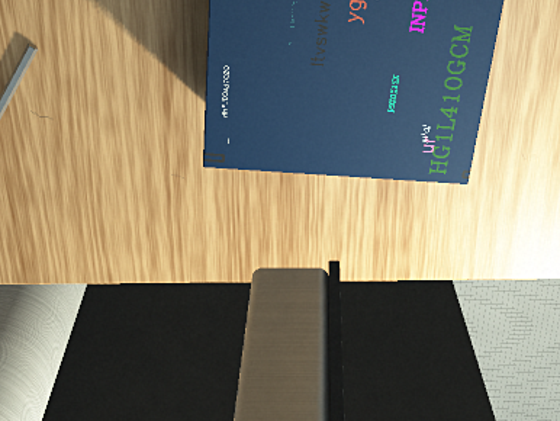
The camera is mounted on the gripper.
Which is nearest the camera out of pixel 528,356 and pixel 308,262? Reply in plain English. Going with pixel 308,262.
How much farther off is pixel 151,304 than pixel 73,140? Reply in plain English. Pixel 151,304 sits 50.9 centimeters further back.
Of the two, pixel 147,336 and pixel 541,311, which one is farther back? Reply in plain English. The more distant is pixel 541,311.
So how far away from us is pixel 459,362 in this picture? Reply in plain English. It's about 91.2 centimeters away.
Could you tell me how far apart pixel 151,304 and pixel 73,140 really are? Reply in plain English. Approximately 53.0 centimeters.
How far do you reckon pixel 147,336 is from pixel 528,356? Reply in plain English. They're about 70.4 centimeters apart.
